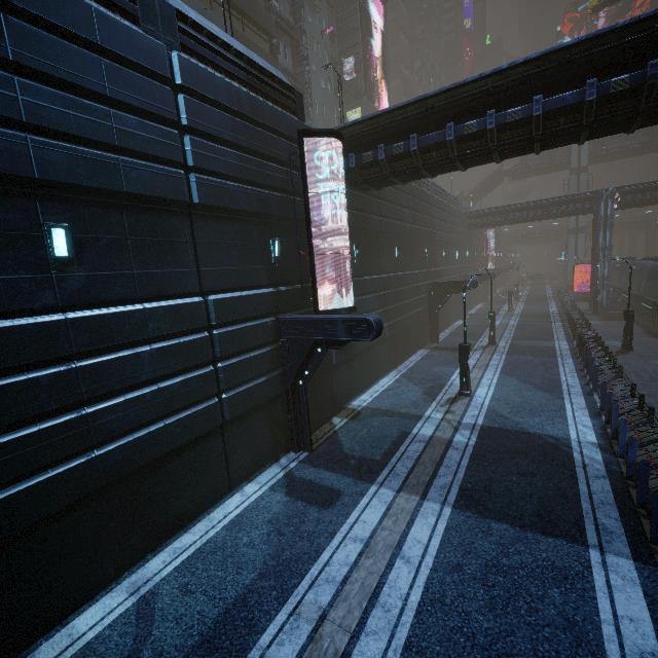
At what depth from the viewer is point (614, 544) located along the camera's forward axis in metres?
7.08

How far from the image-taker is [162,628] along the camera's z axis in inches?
242

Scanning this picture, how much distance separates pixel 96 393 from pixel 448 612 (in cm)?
793

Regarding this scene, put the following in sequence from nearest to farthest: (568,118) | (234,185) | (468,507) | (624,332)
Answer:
(468,507)
(234,185)
(568,118)
(624,332)

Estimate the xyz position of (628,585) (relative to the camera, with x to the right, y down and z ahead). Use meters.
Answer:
(5.64, 4.82, 6.19)

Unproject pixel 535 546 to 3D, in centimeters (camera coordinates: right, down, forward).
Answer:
(451, 476, 720)

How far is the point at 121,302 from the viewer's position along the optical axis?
7441 millimetres

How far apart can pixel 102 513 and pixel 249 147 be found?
33.5 feet

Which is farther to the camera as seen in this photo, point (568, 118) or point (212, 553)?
point (568, 118)

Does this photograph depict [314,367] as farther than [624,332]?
No

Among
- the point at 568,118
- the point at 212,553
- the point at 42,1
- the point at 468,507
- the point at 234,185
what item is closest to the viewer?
the point at 42,1

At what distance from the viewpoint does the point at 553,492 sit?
876 centimetres

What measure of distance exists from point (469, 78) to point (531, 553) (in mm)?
13443

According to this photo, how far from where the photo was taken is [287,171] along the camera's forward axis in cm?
1154

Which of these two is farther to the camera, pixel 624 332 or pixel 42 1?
pixel 624 332

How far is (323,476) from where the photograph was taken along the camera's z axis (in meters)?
10.3

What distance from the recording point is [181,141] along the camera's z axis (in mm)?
8359

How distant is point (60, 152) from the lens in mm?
6102

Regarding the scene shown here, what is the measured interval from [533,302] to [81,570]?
5134 cm

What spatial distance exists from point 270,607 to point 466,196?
6749cm

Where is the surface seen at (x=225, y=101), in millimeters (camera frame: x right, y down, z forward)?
(-2908, -6408, 9258)

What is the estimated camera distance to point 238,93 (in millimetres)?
9625

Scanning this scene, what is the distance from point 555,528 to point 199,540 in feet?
27.9
